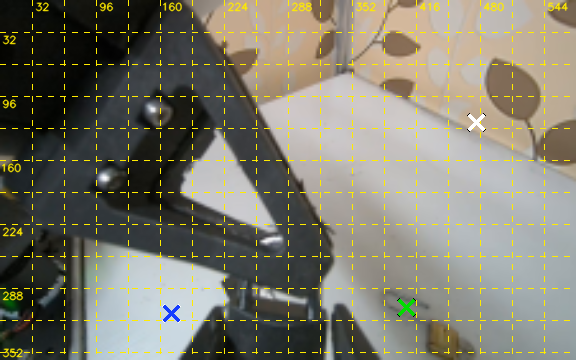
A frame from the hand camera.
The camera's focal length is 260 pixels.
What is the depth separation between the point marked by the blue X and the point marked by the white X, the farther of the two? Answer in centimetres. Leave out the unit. 23.5
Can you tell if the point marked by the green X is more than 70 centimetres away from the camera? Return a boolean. false
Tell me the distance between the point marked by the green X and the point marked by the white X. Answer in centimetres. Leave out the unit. 43.2
